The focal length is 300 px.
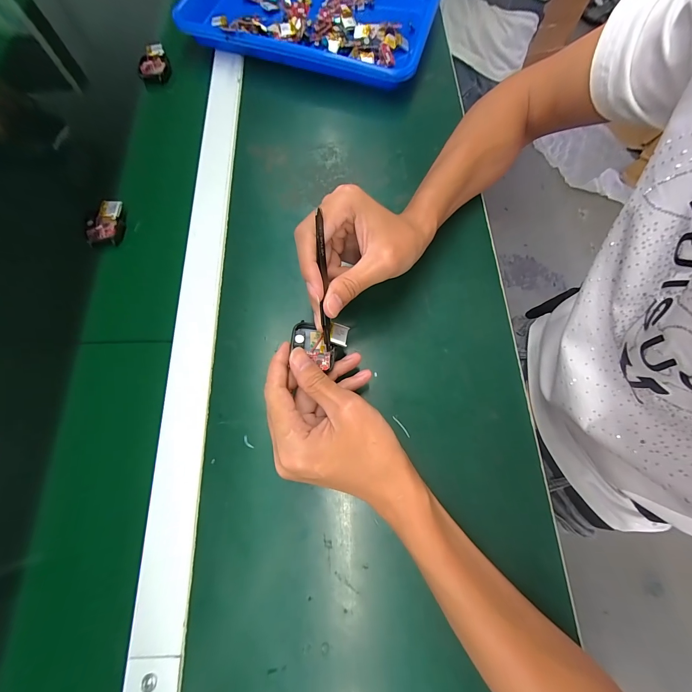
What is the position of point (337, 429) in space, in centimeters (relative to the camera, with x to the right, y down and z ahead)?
(-0.6, 5.8, 20.9)

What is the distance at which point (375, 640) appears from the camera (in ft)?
0.750

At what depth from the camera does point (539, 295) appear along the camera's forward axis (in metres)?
1.087

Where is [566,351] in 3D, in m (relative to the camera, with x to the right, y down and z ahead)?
(0.242, 0.006, 0.330)

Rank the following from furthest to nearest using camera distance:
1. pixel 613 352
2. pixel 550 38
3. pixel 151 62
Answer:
1. pixel 550 38
2. pixel 151 62
3. pixel 613 352

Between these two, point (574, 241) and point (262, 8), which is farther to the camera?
point (574, 241)

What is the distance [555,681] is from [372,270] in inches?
11.03

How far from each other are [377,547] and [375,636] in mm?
59

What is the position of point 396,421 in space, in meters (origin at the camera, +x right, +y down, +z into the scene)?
(0.046, 0.070, 0.277)

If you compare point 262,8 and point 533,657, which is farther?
point 262,8

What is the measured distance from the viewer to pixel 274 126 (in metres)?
0.388

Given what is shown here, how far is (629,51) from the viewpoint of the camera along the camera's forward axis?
227mm

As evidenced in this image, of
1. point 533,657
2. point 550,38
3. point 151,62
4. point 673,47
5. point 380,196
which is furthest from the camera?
point 550,38

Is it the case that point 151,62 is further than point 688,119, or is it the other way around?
point 151,62

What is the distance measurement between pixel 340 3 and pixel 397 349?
0.526 metres

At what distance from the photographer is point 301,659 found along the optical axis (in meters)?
0.223

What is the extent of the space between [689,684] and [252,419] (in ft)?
3.973

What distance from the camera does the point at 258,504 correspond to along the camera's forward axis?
25.4 centimetres

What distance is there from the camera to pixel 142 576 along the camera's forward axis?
24.5cm

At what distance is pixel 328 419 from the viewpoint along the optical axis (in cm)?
21.8

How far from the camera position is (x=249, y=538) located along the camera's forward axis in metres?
0.245

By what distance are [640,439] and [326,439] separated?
256mm

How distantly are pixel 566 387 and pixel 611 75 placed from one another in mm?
274
